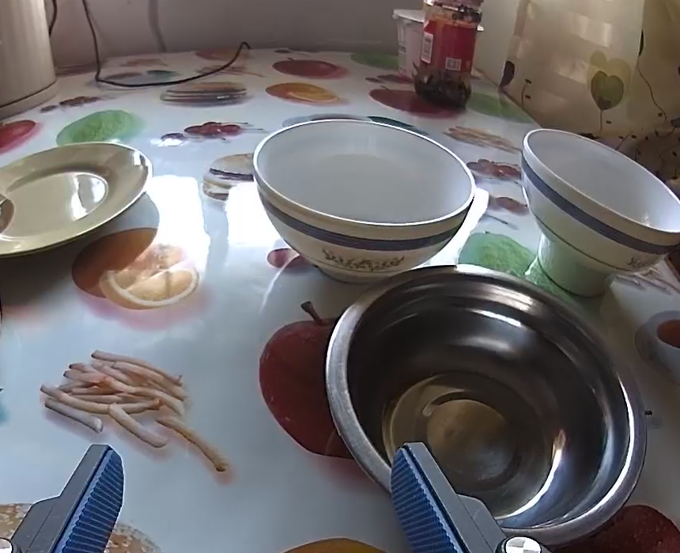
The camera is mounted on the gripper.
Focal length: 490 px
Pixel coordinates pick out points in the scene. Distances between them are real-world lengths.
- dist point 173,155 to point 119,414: 243 mm
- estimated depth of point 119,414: 181 mm
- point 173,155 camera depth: 364 mm
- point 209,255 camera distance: 267 mm
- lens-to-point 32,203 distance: 285 mm
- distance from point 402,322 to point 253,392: 70 mm
